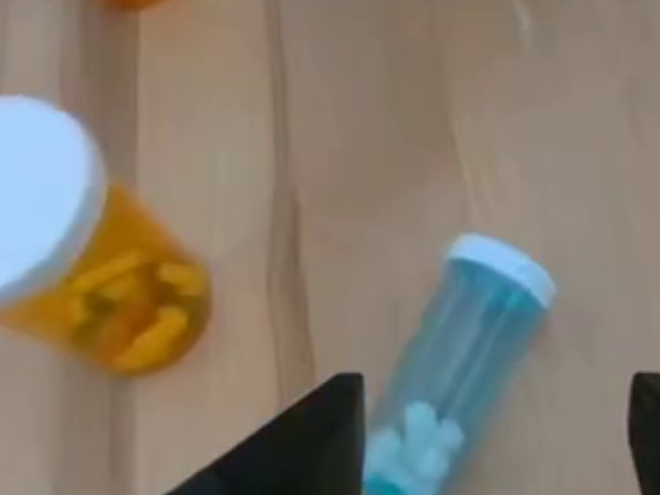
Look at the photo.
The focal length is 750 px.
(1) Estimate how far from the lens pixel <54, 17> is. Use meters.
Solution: It's 0.264 meters away.
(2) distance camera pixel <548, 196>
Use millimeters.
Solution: 191 millimeters or so.
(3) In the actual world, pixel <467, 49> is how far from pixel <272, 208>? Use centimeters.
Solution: Looks like 7.4 centimeters.
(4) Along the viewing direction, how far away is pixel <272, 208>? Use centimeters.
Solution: Roughly 21.1 centimeters.
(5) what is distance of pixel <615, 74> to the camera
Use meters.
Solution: The camera is 0.201 meters from pixel <615, 74>.
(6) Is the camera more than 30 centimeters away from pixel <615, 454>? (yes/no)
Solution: no
